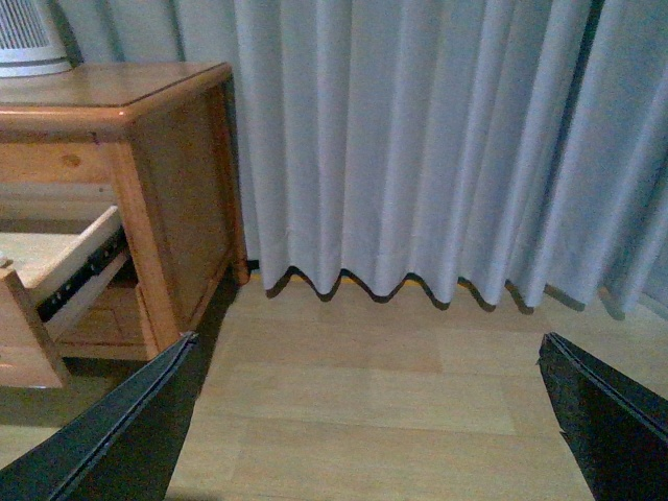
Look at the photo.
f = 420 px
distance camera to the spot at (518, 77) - 74.4 cm
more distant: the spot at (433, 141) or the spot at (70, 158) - The spot at (433, 141)
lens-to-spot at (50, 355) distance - 41.5 cm
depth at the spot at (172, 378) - 8.5 cm
